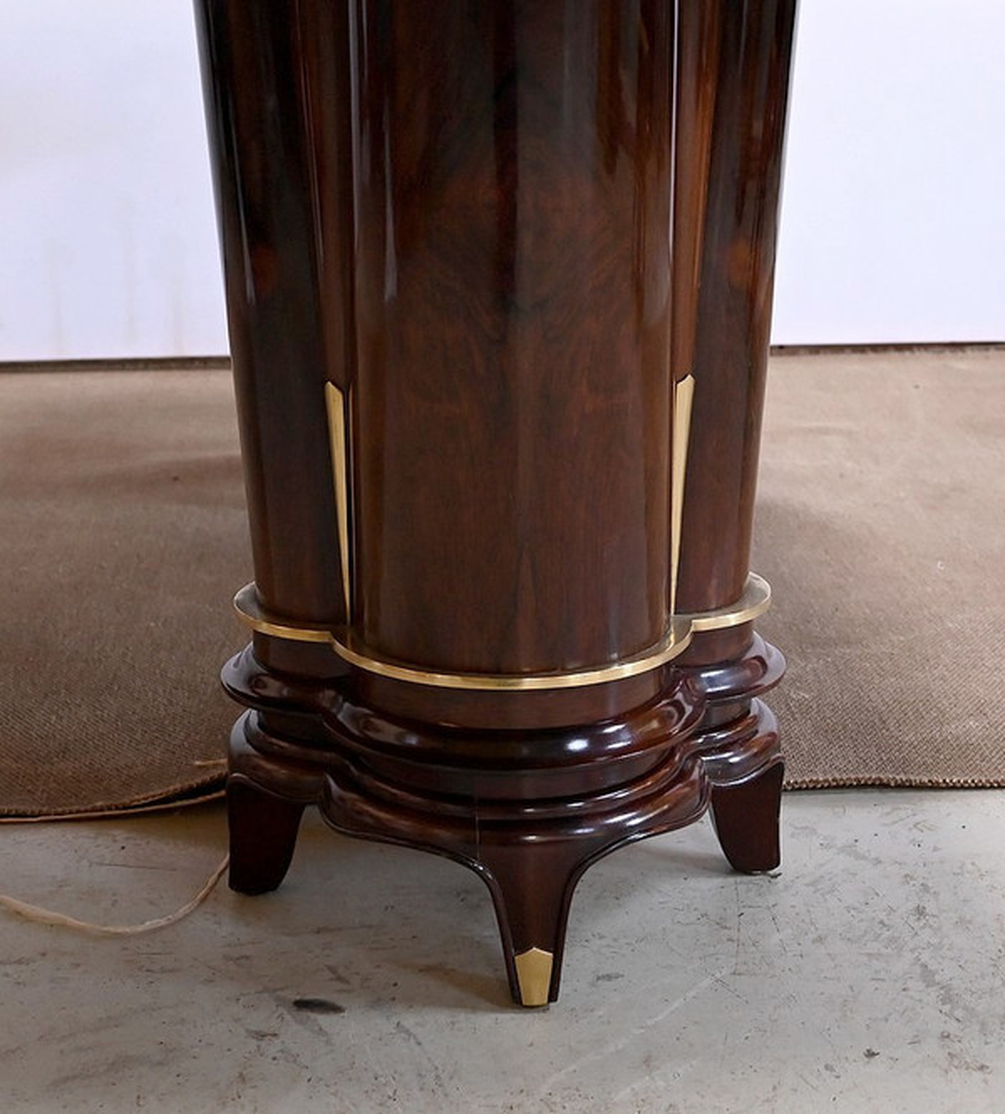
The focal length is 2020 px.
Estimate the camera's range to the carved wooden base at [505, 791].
Approximately 4.6 feet.

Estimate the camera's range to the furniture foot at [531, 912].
Approximately 4.6 feet.

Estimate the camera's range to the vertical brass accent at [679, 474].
Approximately 4.7 feet.

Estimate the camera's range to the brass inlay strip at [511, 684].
Approximately 4.5 feet.

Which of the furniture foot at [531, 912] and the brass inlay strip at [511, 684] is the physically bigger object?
The brass inlay strip.

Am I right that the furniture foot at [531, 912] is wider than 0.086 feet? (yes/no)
Yes.

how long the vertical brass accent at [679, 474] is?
Approximately 0.6 feet.

